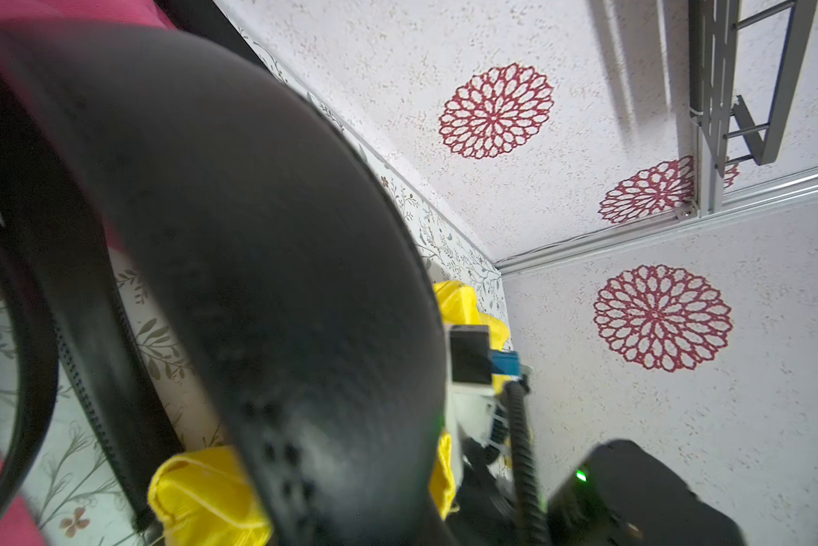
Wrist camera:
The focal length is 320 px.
The left/right displacement of the strap at x=41, y=395 relative to the tool tip is 17.1 centimetres left.
Looking down the gripper's axis, the fingertips are behind the strap at x=41, y=395 by 5.9 centimetres.
